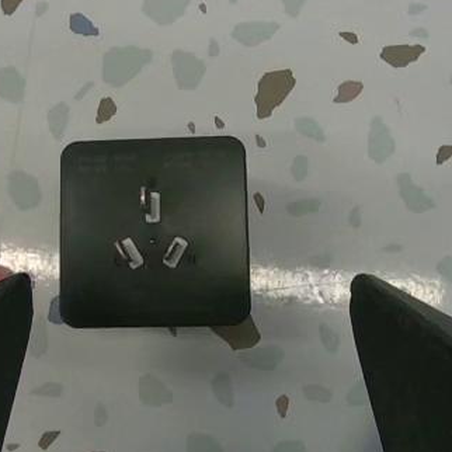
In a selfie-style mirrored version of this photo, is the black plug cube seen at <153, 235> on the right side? yes
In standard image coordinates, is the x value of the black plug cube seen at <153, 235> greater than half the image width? no
